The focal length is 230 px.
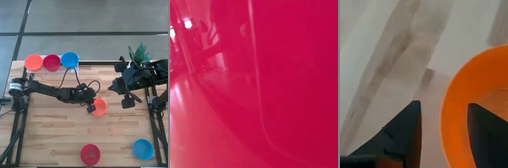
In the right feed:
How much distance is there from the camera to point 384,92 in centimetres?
20.5

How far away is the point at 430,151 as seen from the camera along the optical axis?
0.184 m

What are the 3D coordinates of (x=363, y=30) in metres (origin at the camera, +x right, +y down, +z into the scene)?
(-0.062, -0.055, 0.232)

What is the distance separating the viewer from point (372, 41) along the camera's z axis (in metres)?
0.226

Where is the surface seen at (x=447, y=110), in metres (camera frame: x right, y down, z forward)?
(0.016, 0.017, 0.154)

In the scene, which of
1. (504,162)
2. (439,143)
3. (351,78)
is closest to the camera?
(504,162)

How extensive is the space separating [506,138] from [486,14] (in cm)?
18.5

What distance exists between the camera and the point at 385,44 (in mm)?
224

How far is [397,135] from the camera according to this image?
0.073 m

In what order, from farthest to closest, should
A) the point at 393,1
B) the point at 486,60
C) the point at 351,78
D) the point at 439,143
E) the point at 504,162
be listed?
the point at 393,1 → the point at 351,78 → the point at 439,143 → the point at 486,60 → the point at 504,162

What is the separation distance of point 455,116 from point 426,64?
0.220 feet

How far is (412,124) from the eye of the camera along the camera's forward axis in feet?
0.267

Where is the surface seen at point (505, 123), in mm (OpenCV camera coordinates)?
(30, 14, 83)

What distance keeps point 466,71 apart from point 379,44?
10.2 centimetres

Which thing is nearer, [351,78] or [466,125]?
[466,125]

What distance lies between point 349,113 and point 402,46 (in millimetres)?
79

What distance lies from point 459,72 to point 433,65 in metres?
0.059

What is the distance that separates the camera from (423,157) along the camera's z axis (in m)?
0.183

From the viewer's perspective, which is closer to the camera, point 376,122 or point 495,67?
point 495,67

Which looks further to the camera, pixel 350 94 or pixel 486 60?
pixel 350 94

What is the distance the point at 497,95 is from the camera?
190 millimetres

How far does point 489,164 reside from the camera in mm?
81

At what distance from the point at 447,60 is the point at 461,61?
12mm
